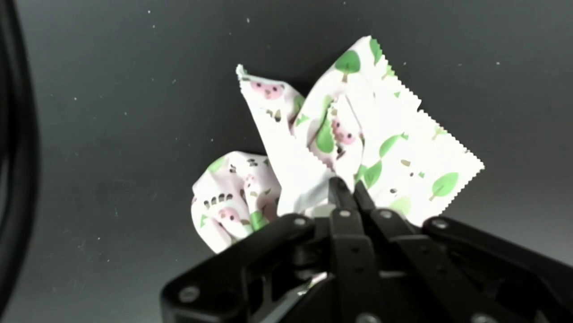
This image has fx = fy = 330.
- Guess how far the spot at pixel [510, 262] is from the lens.
- 0.100 m or so.
- Guess how far the cloth at pixel [416, 147] is from the lens.
- 0.186 m or so.
- Guess how far the spot at pixel [390, 70] is from the lens.
- 0.179 m or so.
